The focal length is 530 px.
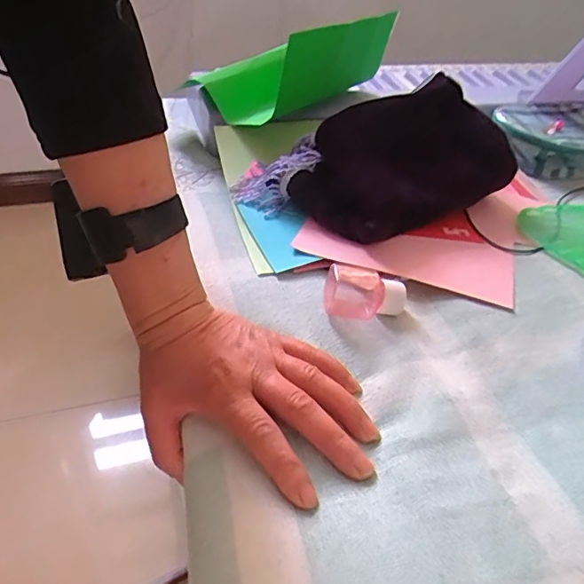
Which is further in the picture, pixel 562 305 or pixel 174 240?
pixel 562 305

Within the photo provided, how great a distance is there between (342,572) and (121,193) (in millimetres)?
237

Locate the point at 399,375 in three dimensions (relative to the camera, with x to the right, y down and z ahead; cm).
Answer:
(7.0, 5.4, 34.0)

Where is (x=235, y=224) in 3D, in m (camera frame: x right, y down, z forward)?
(-0.049, -0.059, 0.461)

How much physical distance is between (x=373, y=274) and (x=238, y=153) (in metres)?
0.210

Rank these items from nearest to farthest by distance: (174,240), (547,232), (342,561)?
1. (342,561)
2. (174,240)
3. (547,232)

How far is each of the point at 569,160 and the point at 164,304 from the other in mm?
472

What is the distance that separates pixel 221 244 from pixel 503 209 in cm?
27.5

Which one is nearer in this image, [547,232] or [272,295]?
[272,295]

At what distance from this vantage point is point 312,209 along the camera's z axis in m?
0.451

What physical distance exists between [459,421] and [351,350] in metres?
0.084

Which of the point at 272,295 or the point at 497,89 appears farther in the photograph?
the point at 497,89

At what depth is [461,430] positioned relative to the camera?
0.314 m

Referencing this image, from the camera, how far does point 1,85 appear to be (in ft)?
3.473

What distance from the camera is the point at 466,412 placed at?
32.4 cm

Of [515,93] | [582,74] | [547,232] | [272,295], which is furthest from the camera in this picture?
[515,93]

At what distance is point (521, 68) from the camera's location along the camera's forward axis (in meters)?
0.665

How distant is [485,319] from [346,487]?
0.166 m

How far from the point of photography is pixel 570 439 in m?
0.319

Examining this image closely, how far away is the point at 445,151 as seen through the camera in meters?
0.499

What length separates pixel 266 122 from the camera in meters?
0.503

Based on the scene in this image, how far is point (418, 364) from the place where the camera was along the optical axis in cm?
34.6

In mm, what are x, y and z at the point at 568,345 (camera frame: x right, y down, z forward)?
(198, 39, 378)
